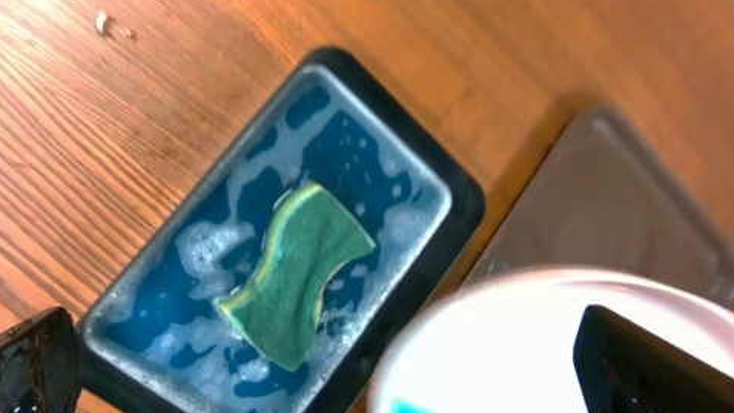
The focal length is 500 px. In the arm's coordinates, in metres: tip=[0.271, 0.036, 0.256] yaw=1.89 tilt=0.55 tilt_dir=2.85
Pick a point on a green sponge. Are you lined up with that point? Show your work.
Green sponge: at (295, 270)
Spot straight below the gripper: (198, 201)
Offset right in the picture ~ 0.071 m
Offset up in the picture ~ -0.054 m
Picture right, in the arm's axes = (cos(yaw), sin(yaw)) = (cos(1.89), sin(1.89)) = (-0.314, 0.949)
Picture up, in the arm's axes = (-sin(yaw), cos(yaw)) = (-0.949, -0.314)
Move = offset right * picture right + offset up * picture up = 0.071 * (-0.314, 0.949) + (-0.054) * (-0.949, -0.314) = (0.029, 0.084) m
Goal = tip + move = (0.271, 0.036) + (0.029, 0.084) = (0.300, 0.120) m
Length of the move = sqrt(0.029**2 + 0.084**2) = 0.089 m
Lined up (within 0.02 m)? 0.089 >= 0.02, so no
